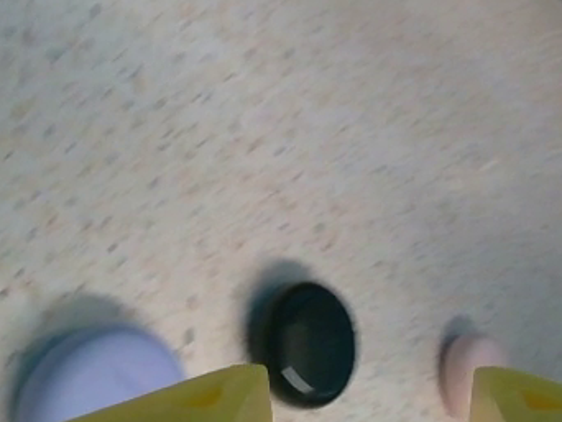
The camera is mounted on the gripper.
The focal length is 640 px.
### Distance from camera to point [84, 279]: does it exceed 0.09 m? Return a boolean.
true

